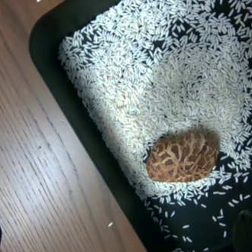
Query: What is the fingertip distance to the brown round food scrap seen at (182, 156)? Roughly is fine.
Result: Approx. 13 cm.
